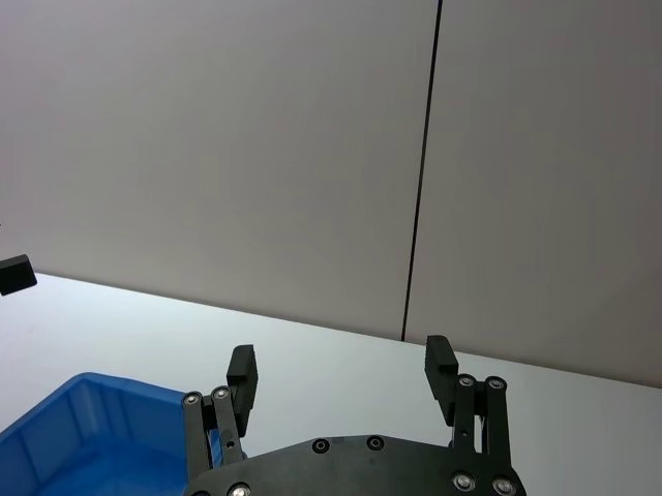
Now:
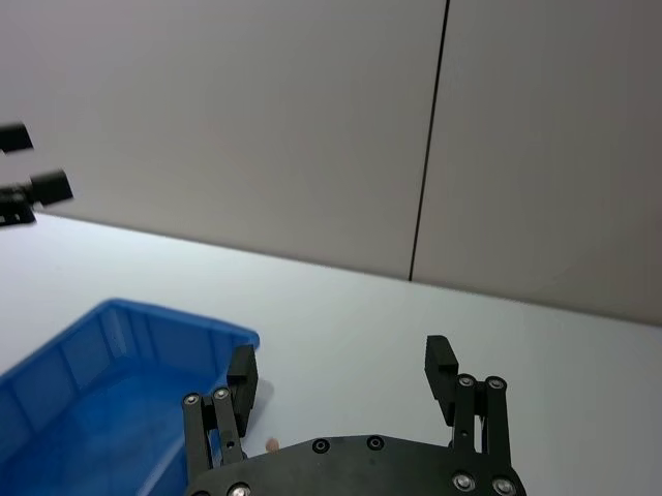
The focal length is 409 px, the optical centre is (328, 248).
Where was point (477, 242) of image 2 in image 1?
[471, 301]
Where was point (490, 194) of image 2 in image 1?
[482, 253]
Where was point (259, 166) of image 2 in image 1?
[246, 224]
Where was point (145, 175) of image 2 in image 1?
[129, 231]
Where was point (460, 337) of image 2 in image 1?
hidden
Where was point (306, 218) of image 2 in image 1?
[295, 276]
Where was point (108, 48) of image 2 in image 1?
[95, 108]
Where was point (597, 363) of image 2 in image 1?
[604, 433]
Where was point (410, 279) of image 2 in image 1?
[402, 339]
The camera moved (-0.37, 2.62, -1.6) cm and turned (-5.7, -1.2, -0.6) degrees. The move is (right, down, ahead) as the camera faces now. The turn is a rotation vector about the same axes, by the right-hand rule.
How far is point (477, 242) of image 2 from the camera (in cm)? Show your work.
Match in image 1: (471, 301)
Lens distortion: small
Without the rotation = (471, 301) rotated by (5.7, 1.2, 0.6) degrees = (479, 262)
Shift in y = 262 − 242 = 20 px
Pixels from centre = 262 − 248 = 14 px
Depth = (focal length × move down − pixels from centre × move ahead) ÷ shift = (409 × 2.62 − 14 × (-1.6)) ÷ 20 = (1071.58 − (-22.4)) ÷ 20 = 1093.98 ÷ 20 = 54.7 cm
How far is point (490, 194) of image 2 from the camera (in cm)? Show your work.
Match in image 1: (482, 253)
Lens distortion: small
Without the rotation = (482, 253) rotated by (5.7, 1.2, 0.6) degrees = (493, 214)
Shift in y = 214 − 194 = 20 px
Pixels from centre = 214 − 248 = -34 px
Depth = (focal length × move down − pixels from centre × move ahead) ÷ shift = (409 × 2.62 − (-34) × (-1.6)) ÷ 20 = (1071.58 − 54.4) ÷ 20 = 1017.18 ÷ 20 = 50.9 cm
